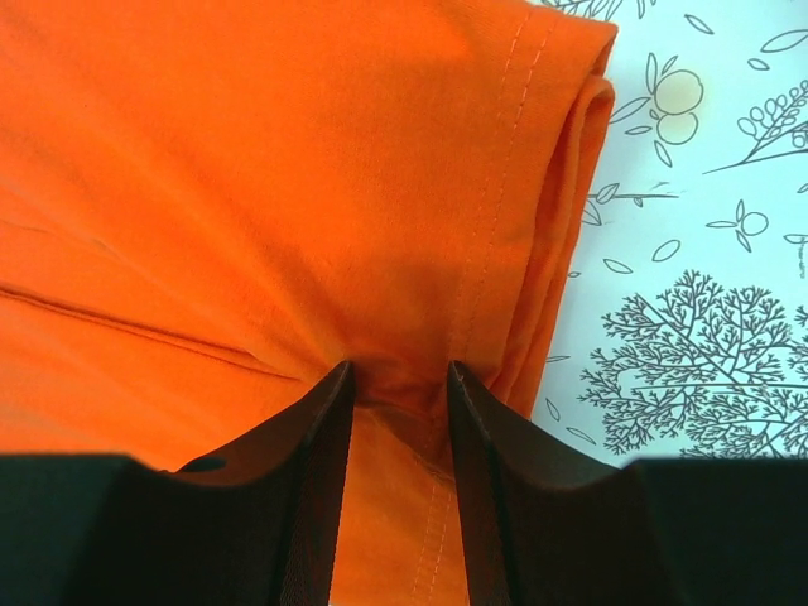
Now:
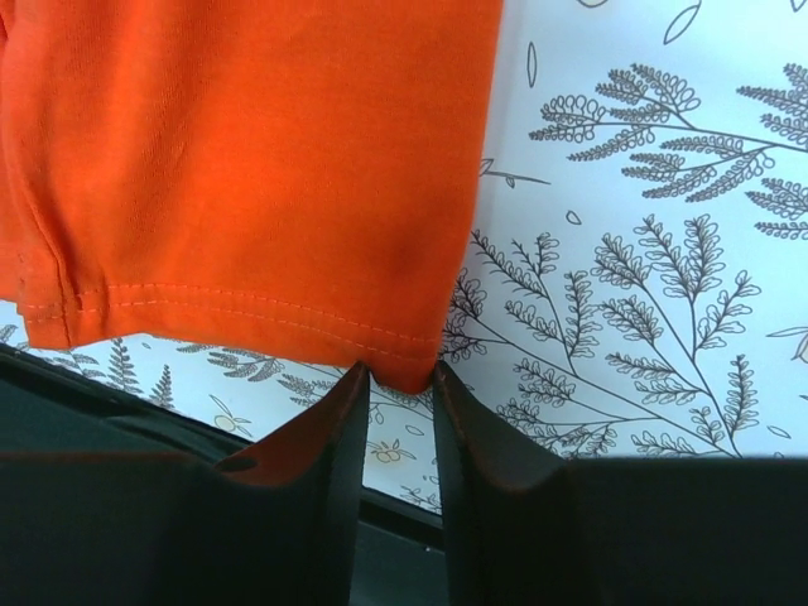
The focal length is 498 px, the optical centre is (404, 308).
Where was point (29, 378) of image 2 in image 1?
out of view
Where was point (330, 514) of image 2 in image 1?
on the gripper
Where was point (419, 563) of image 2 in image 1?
out of view
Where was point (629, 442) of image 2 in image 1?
out of view
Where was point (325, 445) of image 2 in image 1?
on the gripper
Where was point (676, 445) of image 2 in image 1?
out of view
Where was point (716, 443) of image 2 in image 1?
out of view
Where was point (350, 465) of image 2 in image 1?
on the gripper
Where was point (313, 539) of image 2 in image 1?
on the gripper
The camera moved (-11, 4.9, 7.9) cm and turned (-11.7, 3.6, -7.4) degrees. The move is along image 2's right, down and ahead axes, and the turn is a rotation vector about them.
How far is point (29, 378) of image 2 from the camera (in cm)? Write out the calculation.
In image 1: out of view, so can't triangulate
Depth ≈ 21.0 cm
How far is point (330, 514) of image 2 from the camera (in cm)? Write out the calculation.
In image 1: it moves with the camera, so can't triangulate
Depth ≈ 7.4 cm
